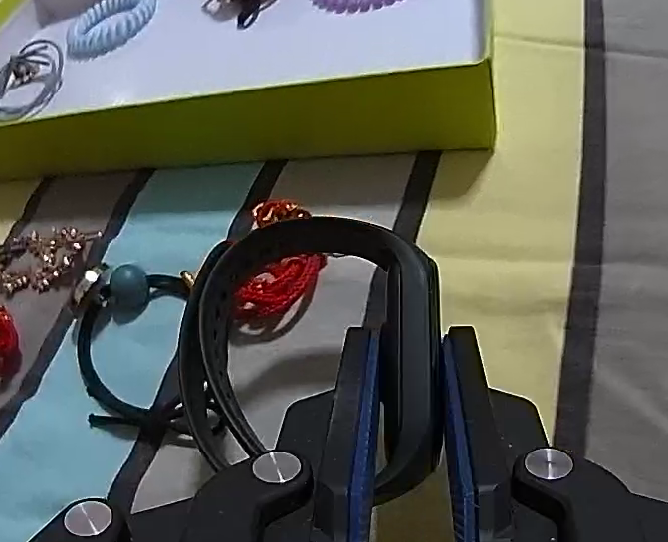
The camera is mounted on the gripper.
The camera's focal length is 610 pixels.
| point column 265, row 484 distance from viewpoint | 3.0 inches. |
| distance from point column 313, row 417 to point column 635, row 123 | 5.6 inches. |
| point column 331, row 473 distance from lens | 3.1 inches. |
| depth diff point column 635, row 123 - point column 313, row 417 | 3.1 inches. |
| real distance point column 500, row 203 to point column 331, row 473 | 4.5 inches. |
